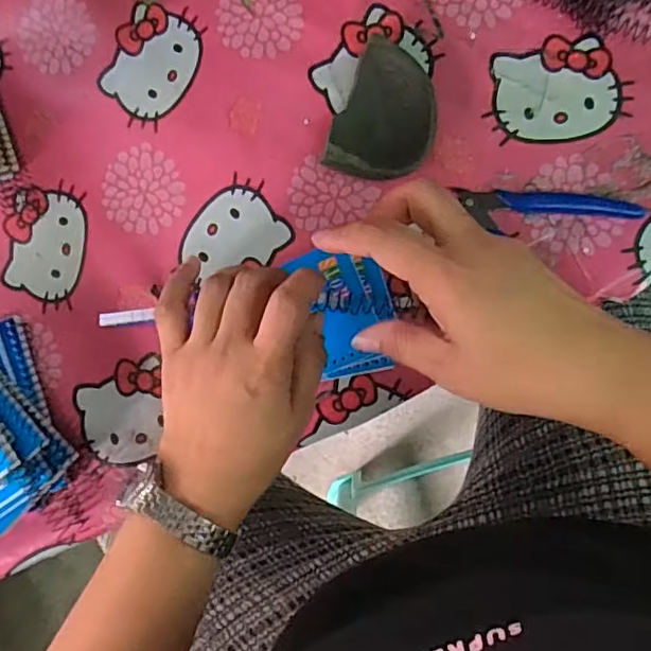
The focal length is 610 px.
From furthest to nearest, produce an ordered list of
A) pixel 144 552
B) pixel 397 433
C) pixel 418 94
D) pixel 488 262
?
1. pixel 397 433
2. pixel 418 94
3. pixel 144 552
4. pixel 488 262

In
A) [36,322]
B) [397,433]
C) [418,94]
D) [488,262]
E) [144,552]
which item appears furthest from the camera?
[397,433]

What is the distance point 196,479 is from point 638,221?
0.319 meters

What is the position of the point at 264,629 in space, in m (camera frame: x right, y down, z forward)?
(-0.045, 0.222, 0.443)

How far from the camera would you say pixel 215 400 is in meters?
0.308

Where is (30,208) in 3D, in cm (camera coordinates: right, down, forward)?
(-22.5, -8.9, 46.4)

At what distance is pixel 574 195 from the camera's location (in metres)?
0.406

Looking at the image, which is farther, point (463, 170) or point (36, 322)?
point (36, 322)

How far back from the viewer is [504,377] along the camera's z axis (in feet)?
0.883

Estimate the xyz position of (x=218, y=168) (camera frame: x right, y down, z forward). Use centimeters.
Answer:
(-7.8, -11.5, 44.4)

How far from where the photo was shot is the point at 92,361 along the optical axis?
450 millimetres

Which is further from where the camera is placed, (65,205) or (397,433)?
(397,433)

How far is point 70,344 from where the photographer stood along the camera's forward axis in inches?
17.91

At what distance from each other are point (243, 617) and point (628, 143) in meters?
0.430

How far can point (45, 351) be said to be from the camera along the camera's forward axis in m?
0.455

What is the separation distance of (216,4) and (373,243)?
283 millimetres

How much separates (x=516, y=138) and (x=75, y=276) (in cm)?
33.4

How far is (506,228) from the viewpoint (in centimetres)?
40.9

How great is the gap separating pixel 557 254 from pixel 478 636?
0.251 meters

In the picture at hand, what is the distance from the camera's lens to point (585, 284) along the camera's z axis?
402 millimetres

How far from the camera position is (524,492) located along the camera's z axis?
0.432m

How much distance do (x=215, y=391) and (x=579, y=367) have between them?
0.564 ft

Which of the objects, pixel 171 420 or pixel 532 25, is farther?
pixel 532 25
